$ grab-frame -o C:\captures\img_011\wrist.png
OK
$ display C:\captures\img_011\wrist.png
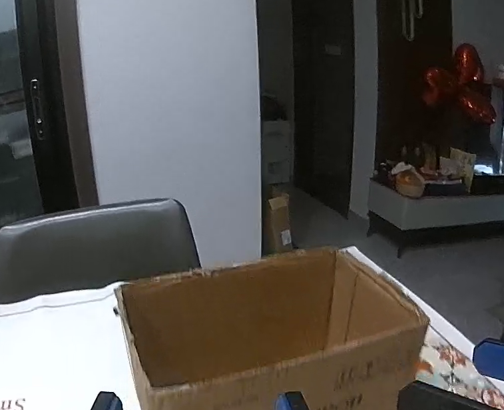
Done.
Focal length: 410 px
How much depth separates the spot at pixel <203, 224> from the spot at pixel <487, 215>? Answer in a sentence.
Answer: The front-to-back separation from the spot at pixel <203, 224> back to the spot at pixel <487, 215> is 1.08 m.
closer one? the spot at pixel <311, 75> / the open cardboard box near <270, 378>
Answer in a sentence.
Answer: Checking the spot at pixel <311, 75> against the open cardboard box near <270, 378>, the one with less depth is the open cardboard box near <270, 378>.
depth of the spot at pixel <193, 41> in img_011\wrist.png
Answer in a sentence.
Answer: The spot at pixel <193, 41> in img_011\wrist.png sits 1.30 m from the camera.
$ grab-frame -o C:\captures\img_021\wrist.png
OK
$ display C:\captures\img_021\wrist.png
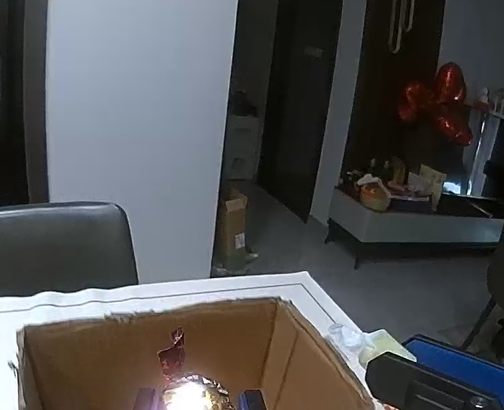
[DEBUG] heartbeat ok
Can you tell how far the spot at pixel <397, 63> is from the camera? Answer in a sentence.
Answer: The spot at pixel <397, 63> is at a depth of 2.41 m.
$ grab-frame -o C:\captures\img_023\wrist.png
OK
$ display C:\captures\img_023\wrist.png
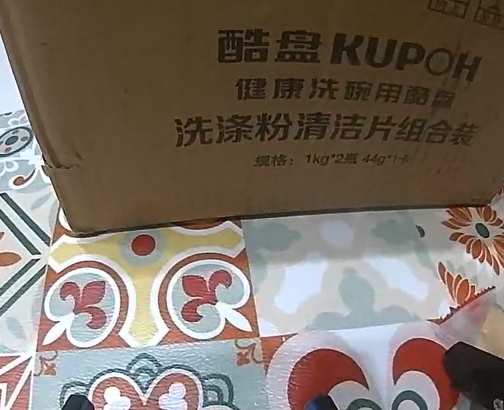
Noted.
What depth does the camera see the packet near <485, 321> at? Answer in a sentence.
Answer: The packet near <485, 321> appears at a camera distance of 0.16 m.
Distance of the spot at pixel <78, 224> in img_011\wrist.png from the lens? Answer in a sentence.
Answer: The photo places the spot at pixel <78, 224> in img_011\wrist.png at a depth of 0.68 m.
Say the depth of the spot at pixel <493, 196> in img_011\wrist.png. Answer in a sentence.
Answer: From where the picture was taken, the spot at pixel <493, 196> in img_011\wrist.png is about 2.55 m away.
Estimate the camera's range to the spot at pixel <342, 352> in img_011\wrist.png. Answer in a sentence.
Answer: The camera sees the spot at pixel <342, 352> in img_011\wrist.png at a depth of 0.27 m.
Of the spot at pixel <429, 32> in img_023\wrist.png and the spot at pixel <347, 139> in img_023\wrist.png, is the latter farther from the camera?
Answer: Yes
